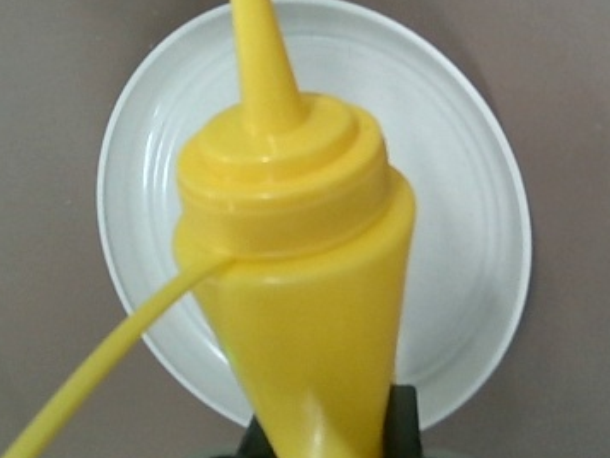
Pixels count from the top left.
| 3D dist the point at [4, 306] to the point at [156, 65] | 7.7 inches |
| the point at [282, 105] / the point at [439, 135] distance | 6.7 inches |
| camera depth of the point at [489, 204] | 10.2 inches |
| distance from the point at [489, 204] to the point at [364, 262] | 6.5 inches |
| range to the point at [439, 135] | 10.5 inches |
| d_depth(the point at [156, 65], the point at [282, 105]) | 7.4 inches |
